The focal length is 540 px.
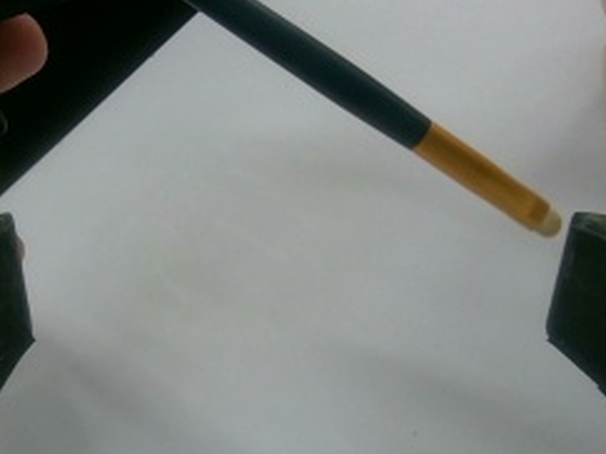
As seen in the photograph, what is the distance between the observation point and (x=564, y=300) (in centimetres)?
9.2

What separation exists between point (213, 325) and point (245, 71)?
0.759 ft

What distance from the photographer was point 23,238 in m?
0.36

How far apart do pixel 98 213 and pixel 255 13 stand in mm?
273

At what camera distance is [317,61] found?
0.359ft

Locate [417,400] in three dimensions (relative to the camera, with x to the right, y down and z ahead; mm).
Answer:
(36, 55, 175)

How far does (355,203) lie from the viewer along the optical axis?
0.831 ft

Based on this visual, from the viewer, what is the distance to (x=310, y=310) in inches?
8.59

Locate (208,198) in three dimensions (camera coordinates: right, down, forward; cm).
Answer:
(-5.4, -1.6, 30.5)

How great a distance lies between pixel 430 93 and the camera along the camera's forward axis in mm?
291

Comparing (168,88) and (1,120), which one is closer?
(1,120)

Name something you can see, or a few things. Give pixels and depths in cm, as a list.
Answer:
- pencil (345, 73): 11.1 cm

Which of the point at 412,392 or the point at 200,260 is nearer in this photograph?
the point at 412,392

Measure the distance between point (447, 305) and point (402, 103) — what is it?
10.2cm

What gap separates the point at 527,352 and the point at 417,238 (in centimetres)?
6.5

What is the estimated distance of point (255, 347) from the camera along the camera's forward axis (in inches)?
8.48

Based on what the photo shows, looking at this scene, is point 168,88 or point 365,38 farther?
point 168,88

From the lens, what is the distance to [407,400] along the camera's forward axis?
0.578 feet
